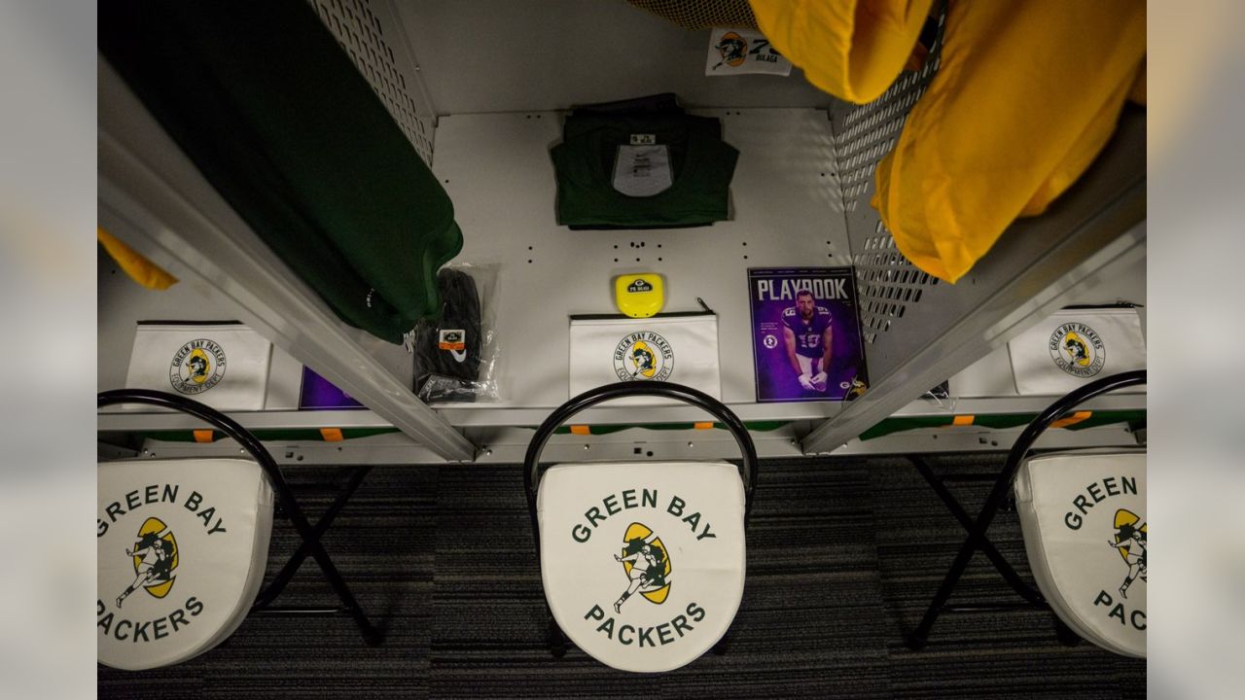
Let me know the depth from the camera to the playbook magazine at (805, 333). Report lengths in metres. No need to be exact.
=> 1.4m
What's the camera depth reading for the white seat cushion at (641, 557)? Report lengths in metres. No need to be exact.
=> 1.1m
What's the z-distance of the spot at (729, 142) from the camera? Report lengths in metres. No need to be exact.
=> 1.5m
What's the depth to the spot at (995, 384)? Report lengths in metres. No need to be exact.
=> 1.3m
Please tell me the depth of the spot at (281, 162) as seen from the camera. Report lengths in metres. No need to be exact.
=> 0.7m
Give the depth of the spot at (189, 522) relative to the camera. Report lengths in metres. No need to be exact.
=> 1.2m
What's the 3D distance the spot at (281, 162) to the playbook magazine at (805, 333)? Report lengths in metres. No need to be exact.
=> 1.0m
